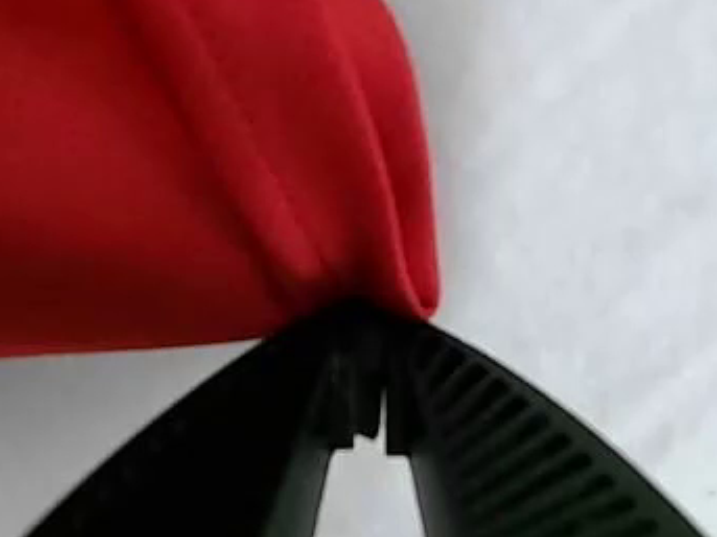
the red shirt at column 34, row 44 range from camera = 0.126 meters
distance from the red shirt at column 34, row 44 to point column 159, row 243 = 0.032 meters
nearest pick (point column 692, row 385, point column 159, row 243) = Point column 159, row 243
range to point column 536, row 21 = 0.149 meters
